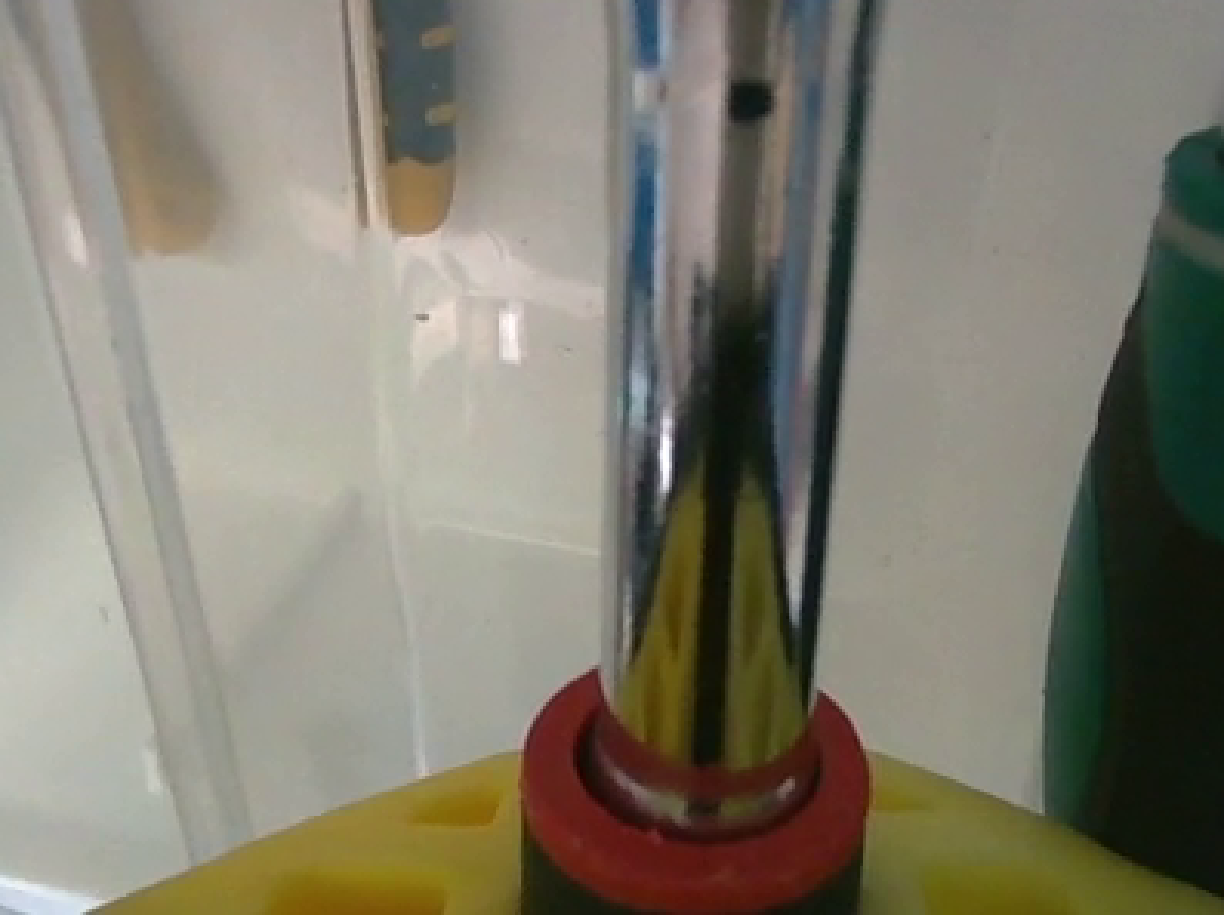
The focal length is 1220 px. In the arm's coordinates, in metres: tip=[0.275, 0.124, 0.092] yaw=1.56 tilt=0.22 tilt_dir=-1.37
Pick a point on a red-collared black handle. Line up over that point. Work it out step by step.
Red-collared black handle: at (698, 836)
Where the gripper would land: (800, 346)
Gap right in the picture ≈ 0.006 m, after correcting for the viewing angle (in raw pixels, the point is left of the landing spot)
Gap up in the picture ≈ 0.025 m, after correcting for the viewing angle (in raw pixels, the point is below the landing spot)
Picture right, in the arm's axes = (cos(yaw), sin(yaw)) = (cos(1.56), sin(1.56)) = (0.011, 1.000)
Picture up, in the arm's axes = (-sin(yaw), cos(yaw)) = (-1.000, 0.011)
Move = gap right × picture right + gap up × picture up = 0.006 × (0.011, 1.000) + 0.025 × (-1.000, 0.011) = (-0.025, 0.006) m
Target = tip + move = (0.275, 0.124) + (-0.025, 0.006) = (0.250, 0.130) m
Length of the move = √((-0.025)² + 0.006²) = 0.026 m
Lined up already (within 0.02 m)? 0.026 ≥ 0.02, so no
